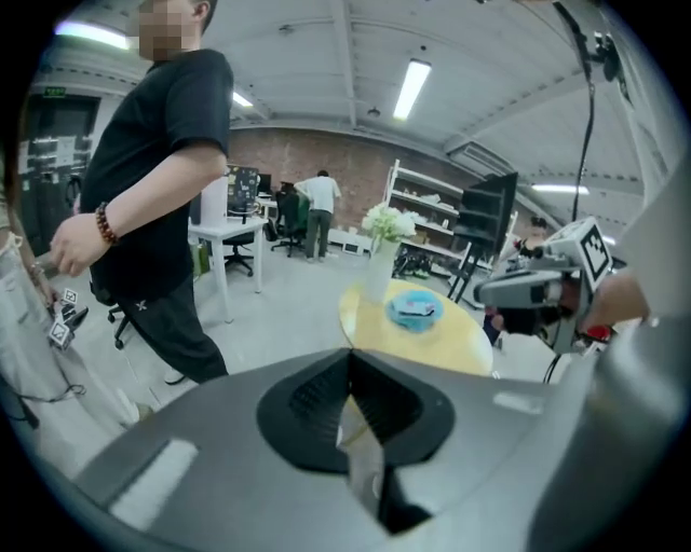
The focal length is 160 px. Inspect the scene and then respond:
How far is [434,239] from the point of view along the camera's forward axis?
3341 mm

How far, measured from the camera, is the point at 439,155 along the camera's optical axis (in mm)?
2905

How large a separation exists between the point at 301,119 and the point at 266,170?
4.733 feet

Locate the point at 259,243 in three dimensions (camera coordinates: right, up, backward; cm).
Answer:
(-78.8, 21.0, -137.5)

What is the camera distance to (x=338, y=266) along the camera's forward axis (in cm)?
270.3

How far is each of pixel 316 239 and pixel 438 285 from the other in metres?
2.41

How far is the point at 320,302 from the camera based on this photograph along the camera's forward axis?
169.7 cm

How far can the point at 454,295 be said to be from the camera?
102.44 inches

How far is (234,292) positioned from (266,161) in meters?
3.33

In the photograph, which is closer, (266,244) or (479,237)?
(479,237)

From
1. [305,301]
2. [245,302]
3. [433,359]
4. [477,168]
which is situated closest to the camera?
[433,359]

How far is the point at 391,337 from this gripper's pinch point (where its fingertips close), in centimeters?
39.8

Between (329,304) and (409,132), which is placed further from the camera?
(409,132)

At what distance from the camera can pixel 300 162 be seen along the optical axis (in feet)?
10.57

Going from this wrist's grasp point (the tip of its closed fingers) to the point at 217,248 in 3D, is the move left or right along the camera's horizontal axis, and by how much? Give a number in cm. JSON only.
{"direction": "left", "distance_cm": 82.5}

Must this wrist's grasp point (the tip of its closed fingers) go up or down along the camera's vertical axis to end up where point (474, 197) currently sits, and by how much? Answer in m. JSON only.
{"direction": "up", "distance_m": 0.905}

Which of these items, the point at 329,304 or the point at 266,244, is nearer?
the point at 329,304

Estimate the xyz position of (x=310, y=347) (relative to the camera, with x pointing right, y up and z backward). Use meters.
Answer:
(-0.270, -0.622, -1.141)

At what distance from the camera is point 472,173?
2.91m

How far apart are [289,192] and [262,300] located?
5.229 feet

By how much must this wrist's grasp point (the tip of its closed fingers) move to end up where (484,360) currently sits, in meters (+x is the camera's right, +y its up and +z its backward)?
(0.438, -0.253, -0.276)

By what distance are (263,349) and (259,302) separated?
1.850 ft

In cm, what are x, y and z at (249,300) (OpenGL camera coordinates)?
(-93.9, -33.6, -143.8)

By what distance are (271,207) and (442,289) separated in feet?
12.54

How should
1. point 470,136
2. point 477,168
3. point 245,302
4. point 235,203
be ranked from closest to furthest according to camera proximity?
1. point 235,203
2. point 245,302
3. point 470,136
4. point 477,168

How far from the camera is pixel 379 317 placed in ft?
1.75

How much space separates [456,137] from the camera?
2284 millimetres
